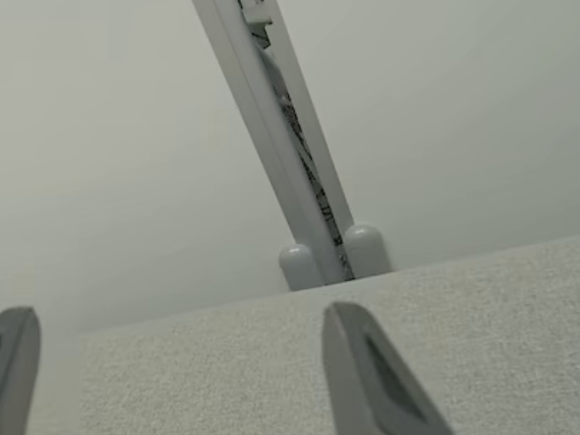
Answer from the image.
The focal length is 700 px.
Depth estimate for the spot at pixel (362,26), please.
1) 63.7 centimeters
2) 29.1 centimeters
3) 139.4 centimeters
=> 1)
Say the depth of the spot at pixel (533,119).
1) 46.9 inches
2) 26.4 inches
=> 2)
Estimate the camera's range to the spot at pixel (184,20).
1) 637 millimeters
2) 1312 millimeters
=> 1)
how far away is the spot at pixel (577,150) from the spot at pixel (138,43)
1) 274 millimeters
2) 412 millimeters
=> 2)
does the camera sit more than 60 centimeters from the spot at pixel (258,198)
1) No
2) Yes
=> 2)
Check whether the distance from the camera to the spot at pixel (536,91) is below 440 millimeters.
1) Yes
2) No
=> 2)
